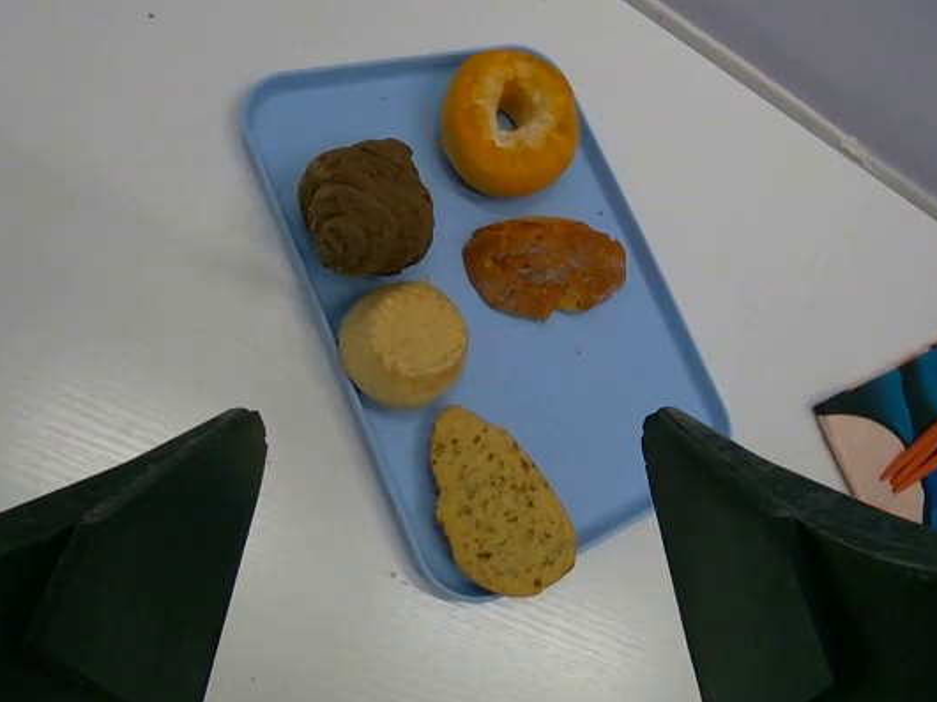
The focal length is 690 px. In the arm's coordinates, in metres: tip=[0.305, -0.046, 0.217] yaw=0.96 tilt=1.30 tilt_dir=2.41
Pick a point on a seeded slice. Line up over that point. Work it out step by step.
Seeded slice: at (502, 503)
Going straight down, the gripper lands at: (298, 534)
Error right in the image ~ 0.095 m
Error up in the image ~ 0.016 m
Image right, in the arm's axes = (cos(yaw), sin(yaw)) = (cos(0.96), sin(0.96)) = (0.574, 0.819)
Image up, in the arm's axes = (-sin(yaw), cos(yaw)) = (-0.819, 0.574)
Move = error right * image right + error up * image up = 0.095 * (0.574, 0.819) + 0.016 * (-0.819, 0.574) = (0.041, 0.087) m
Goal = tip + move = (0.305, -0.046) + (0.041, 0.087) = (0.346, 0.041) m
Length of the move = sqrt(0.041**2 + 0.087**2) = 0.096 m
Lined up already (within 0.02 m)? 0.096 >= 0.02, so no
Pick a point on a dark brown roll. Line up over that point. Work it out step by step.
Dark brown roll: at (366, 206)
Going straight down, the gripper lands at: (298, 534)
Error right in the image ~ 0.007 m
Error up in the image ~ 0.140 m
Image right, in the arm's axes = (cos(yaw), sin(yaw)) = (cos(0.96), sin(0.96)) = (0.574, 0.819)
Image up, in the arm's axes = (-sin(yaw), cos(yaw)) = (-0.819, 0.574)
Move = error right * image right + error up * image up = 0.007 * (0.574, 0.819) + 0.140 * (-0.819, 0.574) = (-0.111, 0.086) m
Goal = tip + move = (0.305, -0.046) + (-0.111, 0.086) = (0.194, 0.040) m
Length of the move = sqrt((-0.111)**2 + 0.086**2) = 0.140 m
Lined up already (within 0.02 m)? 0.140 >= 0.02, so no
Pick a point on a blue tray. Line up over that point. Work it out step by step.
Blue tray: at (617, 393)
Going straight down, the gripper lands at: (298, 534)
Error right in the image ~ 0.179 m
Error up in the image ~ 0.089 m
Image right, in the arm's axes = (cos(yaw), sin(yaw)) = (cos(0.96), sin(0.96)) = (0.574, 0.819)
Image up, in the arm's axes = (-sin(yaw), cos(yaw)) = (-0.819, 0.574)
Move = error right * image right + error up * image up = 0.179 * (0.574, 0.819) + 0.089 * (-0.819, 0.574) = (0.030, 0.198) m
Goal = tip + move = (0.305, -0.046) + (0.030, 0.198) = (0.335, 0.152) m
Length of the move = sqrt(0.030**2 + 0.198**2) = 0.200 m
Lined up already (within 0.02 m)? 0.200 >= 0.02, so no
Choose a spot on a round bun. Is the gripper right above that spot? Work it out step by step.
Round bun: at (402, 343)
Going straight down, the gripper lands at: (298, 534)
Error right in the image ~ 0.034 m
Error up in the image ~ 0.085 m
Image right, in the arm's axes = (cos(yaw), sin(yaw)) = (cos(0.96), sin(0.96)) = (0.574, 0.819)
Image up, in the arm's axes = (-sin(yaw), cos(yaw)) = (-0.819, 0.574)
Move = error right * image right + error up * image up = 0.034 * (0.574, 0.819) + 0.085 * (-0.819, 0.574) = (-0.050, 0.077) m
Goal = tip + move = (0.305, -0.046) + (-0.050, 0.077) = (0.255, 0.031) m
Length of the move = sqrt((-0.050)**2 + 0.077**2) = 0.092 m
Lined up (within 0.02 m)? 0.092 >= 0.02, so no
